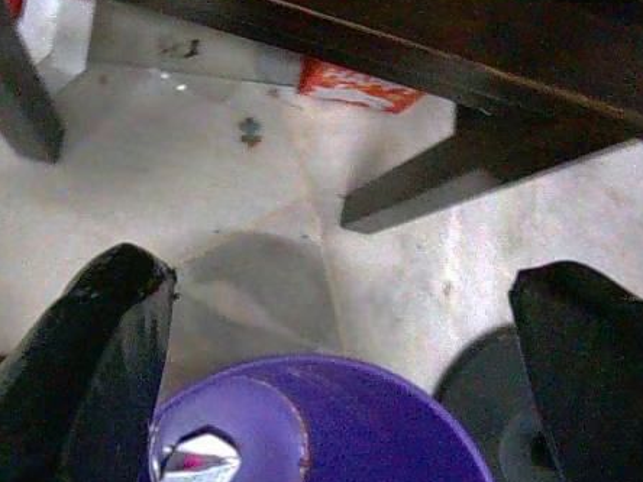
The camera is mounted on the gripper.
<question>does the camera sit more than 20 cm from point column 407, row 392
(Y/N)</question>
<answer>Y.</answer>
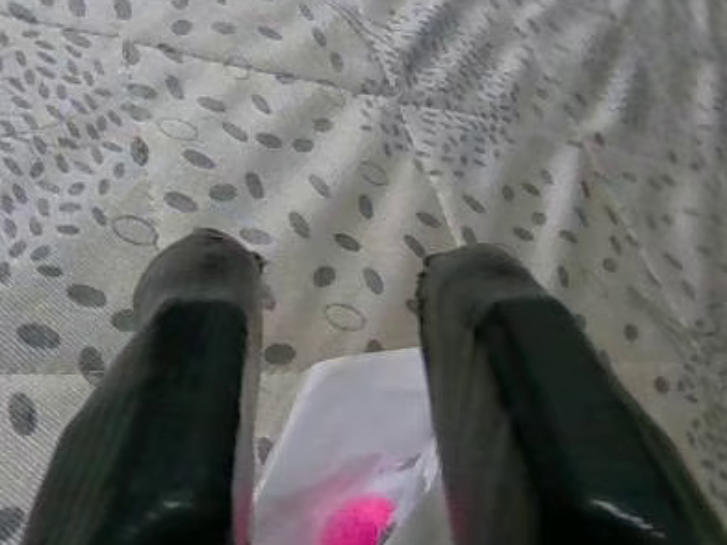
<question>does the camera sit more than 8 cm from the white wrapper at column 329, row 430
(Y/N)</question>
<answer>Y.</answer>
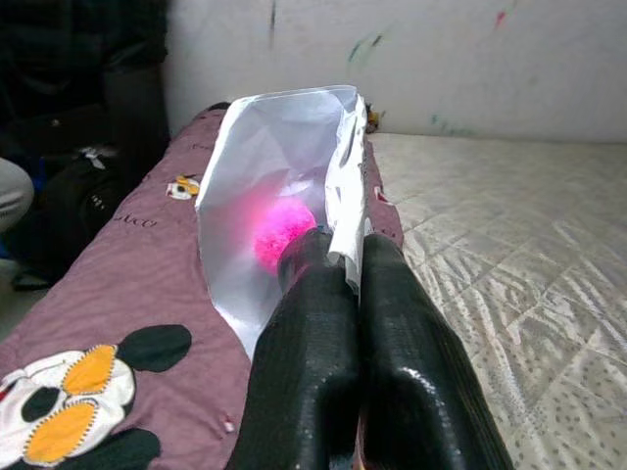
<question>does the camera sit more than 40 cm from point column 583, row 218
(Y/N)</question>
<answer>Y.</answer>
